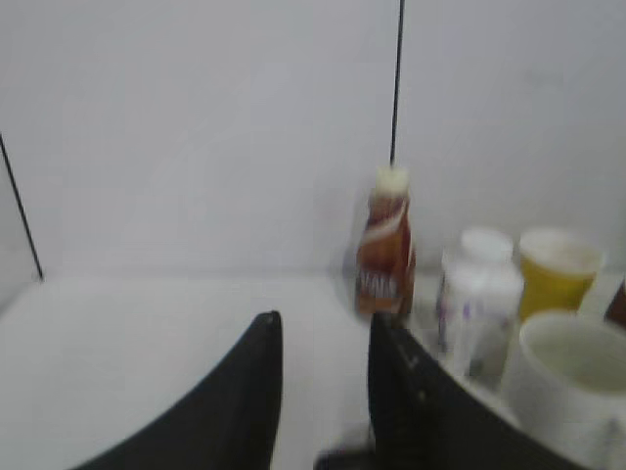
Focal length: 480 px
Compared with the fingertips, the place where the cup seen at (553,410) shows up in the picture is lower.
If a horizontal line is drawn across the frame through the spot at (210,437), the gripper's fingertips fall above it.
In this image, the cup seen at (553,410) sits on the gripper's right.
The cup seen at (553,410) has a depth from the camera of 29.8 cm.
